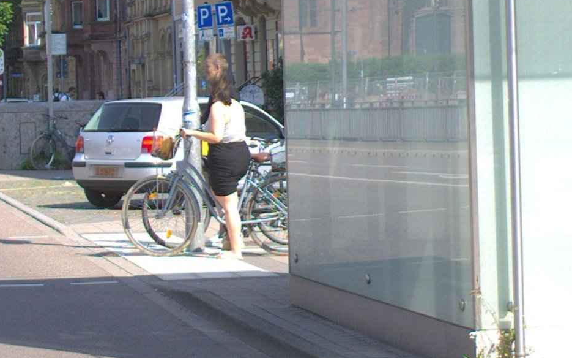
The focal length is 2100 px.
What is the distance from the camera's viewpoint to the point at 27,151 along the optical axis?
1638 inches

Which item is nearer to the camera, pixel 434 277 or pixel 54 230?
pixel 434 277

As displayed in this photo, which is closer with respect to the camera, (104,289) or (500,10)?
(500,10)

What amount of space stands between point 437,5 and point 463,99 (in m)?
0.49

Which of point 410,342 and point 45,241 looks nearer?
point 410,342

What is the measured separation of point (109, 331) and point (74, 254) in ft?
19.9

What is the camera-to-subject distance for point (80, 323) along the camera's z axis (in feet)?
43.3

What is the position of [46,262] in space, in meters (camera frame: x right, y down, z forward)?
(-2.06, 0.71, 18.04)

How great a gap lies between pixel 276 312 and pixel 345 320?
821mm

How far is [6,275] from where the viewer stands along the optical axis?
655 inches

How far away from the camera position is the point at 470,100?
32.0 ft

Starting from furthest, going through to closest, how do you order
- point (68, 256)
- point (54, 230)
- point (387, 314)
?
1. point (54, 230)
2. point (68, 256)
3. point (387, 314)

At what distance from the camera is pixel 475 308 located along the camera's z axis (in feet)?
32.3

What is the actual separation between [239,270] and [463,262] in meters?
7.04

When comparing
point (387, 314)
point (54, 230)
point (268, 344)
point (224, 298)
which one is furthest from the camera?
point (54, 230)

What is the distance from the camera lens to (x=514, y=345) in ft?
31.4

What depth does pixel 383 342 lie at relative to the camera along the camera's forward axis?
11243 mm

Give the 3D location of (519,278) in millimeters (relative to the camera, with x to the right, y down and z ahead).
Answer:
(1061, 447, 9588)

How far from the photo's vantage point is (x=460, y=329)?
1003 cm

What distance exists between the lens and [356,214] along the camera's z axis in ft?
38.2

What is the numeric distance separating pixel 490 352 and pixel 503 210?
2.14ft

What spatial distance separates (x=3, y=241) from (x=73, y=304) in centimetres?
659

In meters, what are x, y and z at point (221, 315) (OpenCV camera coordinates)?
(-0.40, 0.85, 13.26)
